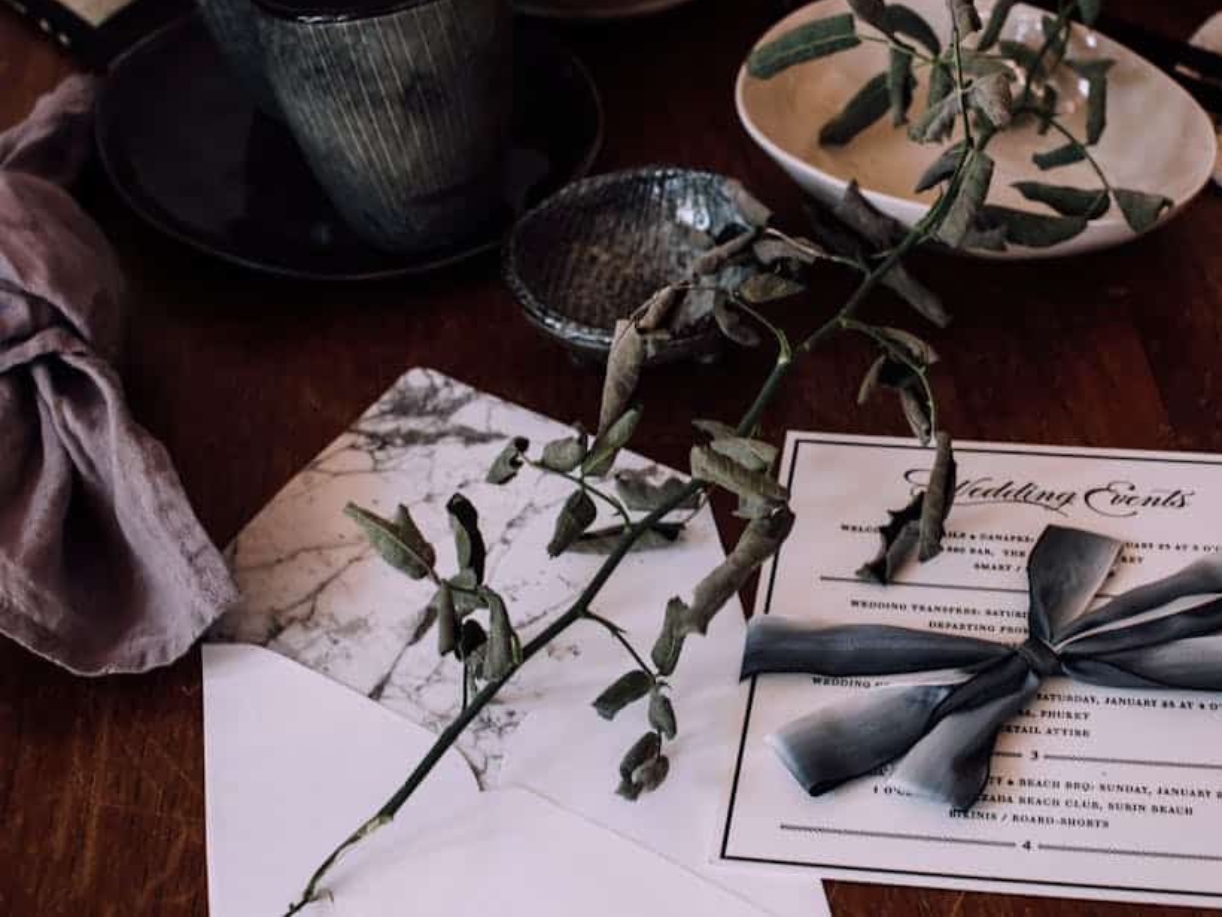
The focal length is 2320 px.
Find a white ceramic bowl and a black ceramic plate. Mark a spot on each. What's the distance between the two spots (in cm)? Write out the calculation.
White ceramic bowl: at (891, 161), depth ≈ 69.3 cm
Black ceramic plate: at (266, 173), depth ≈ 69.9 cm
Gap in the image plane ≈ 18.8 cm
Depth gap = 69.9 - 69.3 = 0.6 cm
Straight-line distance = √(gap in the image plane² + depth gap²) = √(18.8² + 0.6²) = 18.8 cm
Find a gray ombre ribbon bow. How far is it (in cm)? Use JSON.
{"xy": [1054, 649], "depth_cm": 57.2}
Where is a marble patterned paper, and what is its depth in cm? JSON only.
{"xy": [391, 607], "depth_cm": 59.5}
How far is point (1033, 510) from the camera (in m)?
0.60
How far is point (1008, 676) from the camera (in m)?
0.57
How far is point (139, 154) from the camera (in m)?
0.70
